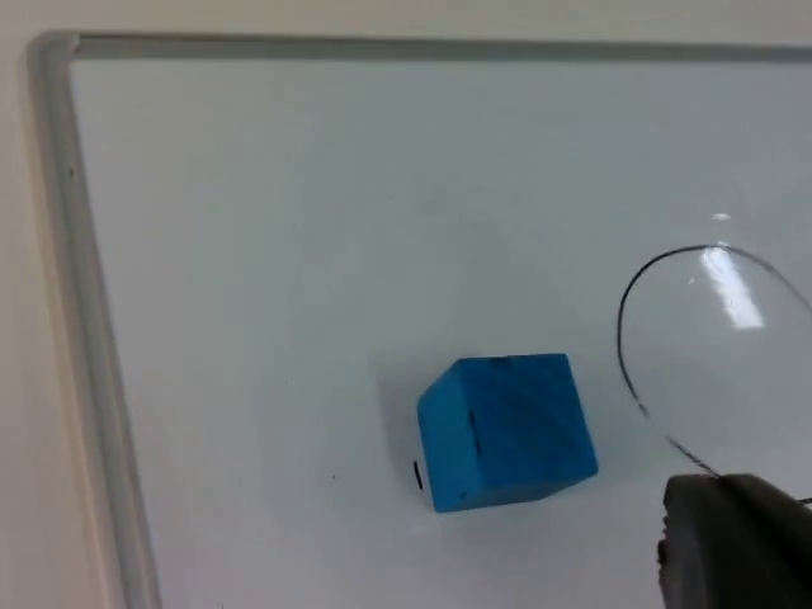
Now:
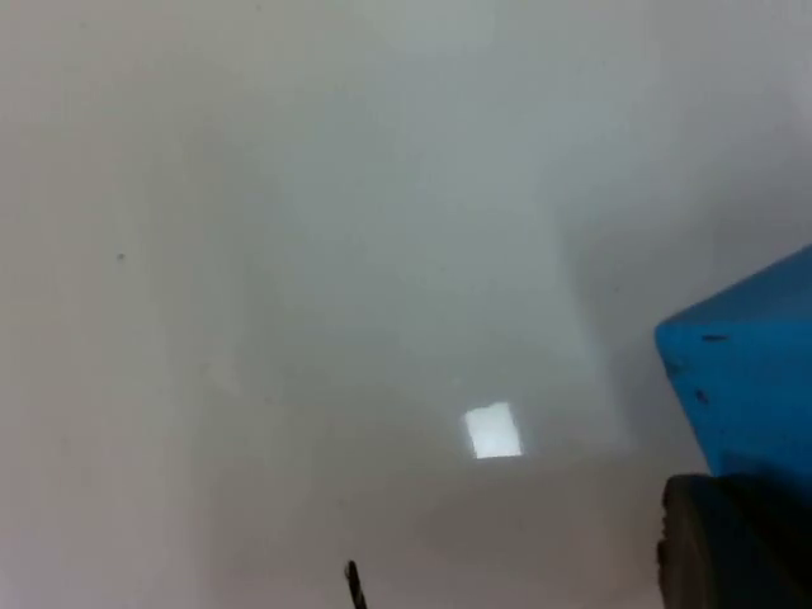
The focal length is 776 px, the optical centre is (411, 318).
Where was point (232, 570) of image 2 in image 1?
[371, 466]
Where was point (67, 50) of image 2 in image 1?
[322, 291]
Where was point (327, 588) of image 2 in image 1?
[404, 478]
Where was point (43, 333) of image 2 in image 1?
[311, 378]
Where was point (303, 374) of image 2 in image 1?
[396, 403]
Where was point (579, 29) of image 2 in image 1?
[491, 300]
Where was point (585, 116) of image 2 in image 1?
[494, 328]
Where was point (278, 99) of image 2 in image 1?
[389, 312]
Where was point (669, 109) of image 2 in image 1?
[524, 328]
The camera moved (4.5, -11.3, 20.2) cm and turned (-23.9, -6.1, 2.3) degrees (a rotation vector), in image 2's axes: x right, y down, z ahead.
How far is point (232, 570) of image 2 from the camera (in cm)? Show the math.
In image 1: (371, 466)
Lens distortion: small
With the camera's turn undone = (371, 466) rotated by (23.9, 6.1, -2.3) degrees = (454, 137)
Parallax in y = 137 - 570 = -433 px
Pixels from centre = 137 - 318 = -181 px
Depth = (focal length × move down - pixels from centre × move ahead) / parallax = (776 × (-11.3) - (-181) × 20.2) / (-433) = (-8768.8 - (-3656.2)) / (-433) = -5112.6 / (-433) = 11.8 cm
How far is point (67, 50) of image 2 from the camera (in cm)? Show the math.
In image 1: (322, 291)
Lens distortion: small
With the camera's turn undone = (322, 291) rotated by (23.9, 6.1, -2.3) degrees = (393, -55)
Parallax in x = 393 - 67 = 326 px
Pixels from centre = 393 - 411 = -18 px
Depth = (focal length × move right - pixels from centre × move ahead) / parallax = (776 × 4.5 - (-18) × 20.2) / 326 = (3492 - (-363.6)) / 326 = 3855.6 / 326 = 11.8 cm
